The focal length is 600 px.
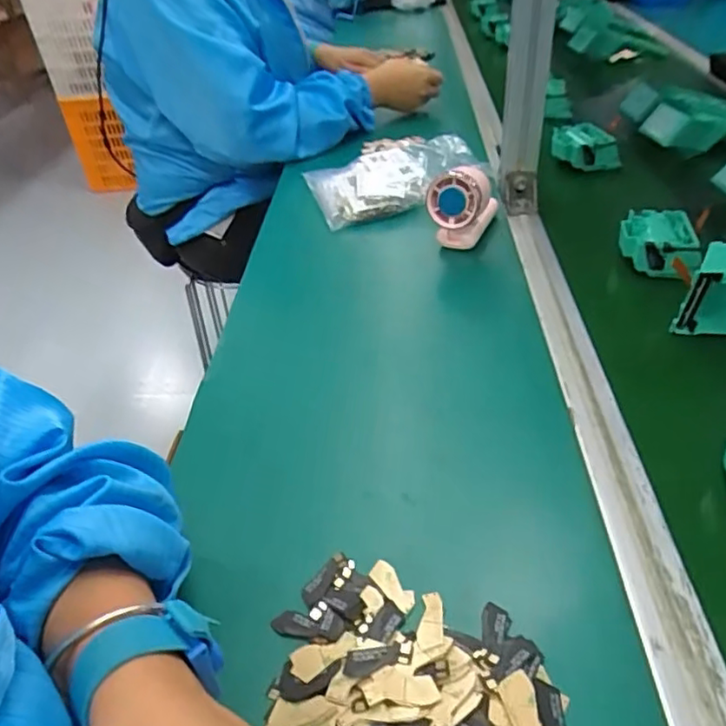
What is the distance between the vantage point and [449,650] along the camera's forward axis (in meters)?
0.321

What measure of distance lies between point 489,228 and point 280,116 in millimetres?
373

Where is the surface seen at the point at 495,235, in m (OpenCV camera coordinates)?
(0.155, -0.149, 0.710)

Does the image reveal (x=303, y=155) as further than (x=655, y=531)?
Yes

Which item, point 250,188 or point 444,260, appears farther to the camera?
point 250,188

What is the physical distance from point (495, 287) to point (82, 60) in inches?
91.85

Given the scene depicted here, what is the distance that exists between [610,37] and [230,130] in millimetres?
944

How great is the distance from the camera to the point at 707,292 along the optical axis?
1.687 feet

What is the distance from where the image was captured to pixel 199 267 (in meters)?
1.158

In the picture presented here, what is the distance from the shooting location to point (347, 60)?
115.3 cm

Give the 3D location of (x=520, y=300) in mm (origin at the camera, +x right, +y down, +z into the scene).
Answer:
(156, -62, 599)

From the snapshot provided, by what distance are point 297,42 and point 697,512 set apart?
947 millimetres

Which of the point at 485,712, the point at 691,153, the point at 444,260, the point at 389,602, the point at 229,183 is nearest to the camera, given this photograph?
the point at 485,712

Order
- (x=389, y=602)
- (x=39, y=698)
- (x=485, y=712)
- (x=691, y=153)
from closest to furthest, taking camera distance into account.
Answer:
(x=39, y=698) → (x=485, y=712) → (x=389, y=602) → (x=691, y=153)

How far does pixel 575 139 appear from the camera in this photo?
0.834 meters

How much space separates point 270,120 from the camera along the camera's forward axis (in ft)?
2.835

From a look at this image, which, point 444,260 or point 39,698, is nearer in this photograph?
point 39,698

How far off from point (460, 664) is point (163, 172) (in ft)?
3.095

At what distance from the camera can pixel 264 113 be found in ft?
2.832

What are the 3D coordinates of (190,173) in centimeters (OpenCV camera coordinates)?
(-28.6, -31.4, 100.2)

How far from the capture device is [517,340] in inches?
25.29

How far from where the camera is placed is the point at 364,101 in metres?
0.951

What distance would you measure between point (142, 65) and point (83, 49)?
172.1 centimetres
